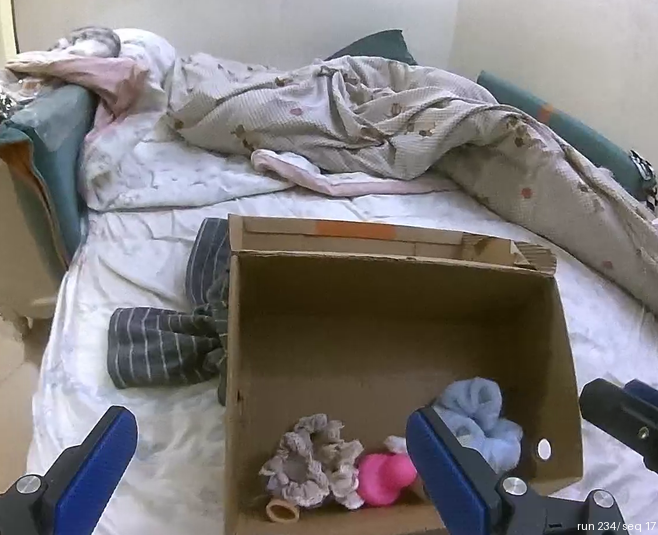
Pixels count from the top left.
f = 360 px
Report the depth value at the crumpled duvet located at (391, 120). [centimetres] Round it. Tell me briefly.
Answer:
Roughly 73 centimeters.
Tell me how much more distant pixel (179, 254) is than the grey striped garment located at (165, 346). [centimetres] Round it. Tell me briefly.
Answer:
Around 16 centimeters deeper.
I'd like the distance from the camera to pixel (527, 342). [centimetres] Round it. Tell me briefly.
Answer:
Close to 32 centimeters.
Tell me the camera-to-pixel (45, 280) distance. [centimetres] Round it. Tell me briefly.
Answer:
Pixel (45, 280) sits about 69 centimeters away.
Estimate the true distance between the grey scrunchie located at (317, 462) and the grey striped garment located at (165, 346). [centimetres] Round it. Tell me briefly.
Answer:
Best guess: 19 centimeters.
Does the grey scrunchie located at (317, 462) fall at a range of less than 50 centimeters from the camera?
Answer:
Yes
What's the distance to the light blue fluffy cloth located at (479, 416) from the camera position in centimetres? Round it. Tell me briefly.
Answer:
Maybe 28 centimeters.
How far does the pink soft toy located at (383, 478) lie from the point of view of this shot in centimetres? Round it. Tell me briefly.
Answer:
Maybe 25 centimeters.
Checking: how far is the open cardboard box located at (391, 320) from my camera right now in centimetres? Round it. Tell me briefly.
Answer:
The depth is 35 centimeters.
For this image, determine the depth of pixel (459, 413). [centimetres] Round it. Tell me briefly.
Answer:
Roughly 29 centimeters from the viewpoint.
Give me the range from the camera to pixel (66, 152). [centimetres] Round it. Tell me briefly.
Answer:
Pixel (66, 152) sits about 42 centimeters away.
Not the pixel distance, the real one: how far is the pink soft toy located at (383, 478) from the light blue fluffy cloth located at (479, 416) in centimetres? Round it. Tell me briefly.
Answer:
It comes to 10 centimeters.
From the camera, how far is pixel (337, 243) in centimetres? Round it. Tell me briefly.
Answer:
The camera is 43 centimeters from pixel (337, 243).
